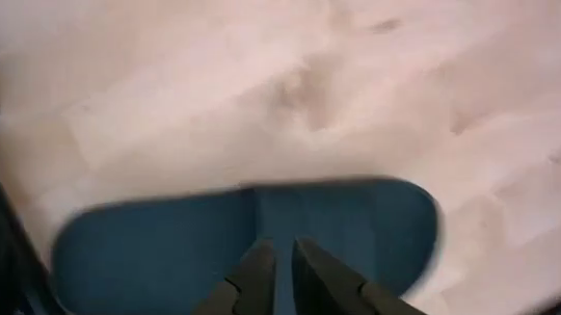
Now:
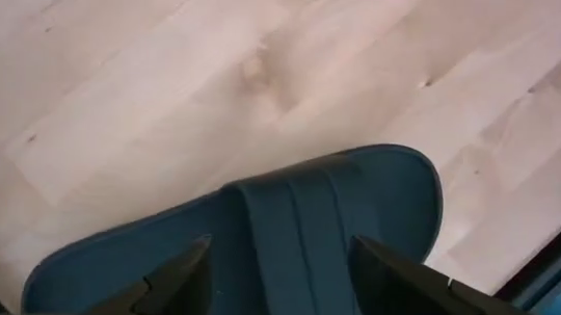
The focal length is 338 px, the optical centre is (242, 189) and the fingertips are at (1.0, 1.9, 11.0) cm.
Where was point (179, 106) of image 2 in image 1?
[219, 105]
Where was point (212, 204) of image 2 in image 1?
[227, 199]
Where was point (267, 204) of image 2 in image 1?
[278, 211]
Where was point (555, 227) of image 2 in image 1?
[549, 293]
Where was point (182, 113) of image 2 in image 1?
[220, 112]
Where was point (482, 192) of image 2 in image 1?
[484, 244]
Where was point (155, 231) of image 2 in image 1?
[173, 209]
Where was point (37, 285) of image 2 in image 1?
[66, 234]
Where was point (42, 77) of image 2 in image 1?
[107, 58]
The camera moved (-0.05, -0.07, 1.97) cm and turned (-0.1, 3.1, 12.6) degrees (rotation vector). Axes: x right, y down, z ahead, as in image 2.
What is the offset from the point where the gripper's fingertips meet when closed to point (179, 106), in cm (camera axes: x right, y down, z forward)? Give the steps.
Same point in image 1: (219, 105)
Lens distortion: small
Without the rotation = (219, 105) rotated by (0.1, -3.1, -12.6) degrees = (183, 113)
Disparity in y = 113 - 106 = 7 px, too small to triangulate
Estimated depth ≈ 20.6 cm
Right of the camera = (x - centre x) * depth / focal length = (179 - 242) * 20.6 / 338 = -3.8 cm
Down from the camera = (y - centre y) * depth / focal length = (106 - 189) * 20.6 / 338 = -5.1 cm
From the fingertips = (right, down, depth) - fingertips = (-3.8, -5.1, 20.6) - (1.0, 1.9, 11.0) = (-4.8, -7.0, 9.6) cm
Between the fingers? no
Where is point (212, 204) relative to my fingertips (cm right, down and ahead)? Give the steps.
Same point in image 1: (227, 199)
Lens distortion: small
Without the rotation = (227, 199) rotated by (0.1, -3.1, -12.6) degrees = (211, 204)
Disparity in x = 211 - 212 = -1 px, too small to triangulate
Estimated depth ≈ 18.8 cm
Right of the camera = (x - centre x) * depth / focal length = (212 - 242) * 18.8 / 338 = -1.7 cm
Down from the camera = (y - centre y) * depth / focal length = (204 - 189) * 18.8 / 338 = 0.8 cm
From the fingertips = (right, down, depth) - fingertips = (-1.7, 0.8, 18.8) - (1.0, 1.9, 11.0) = (-2.7, -1.1, 7.8) cm
Between the fingers? no
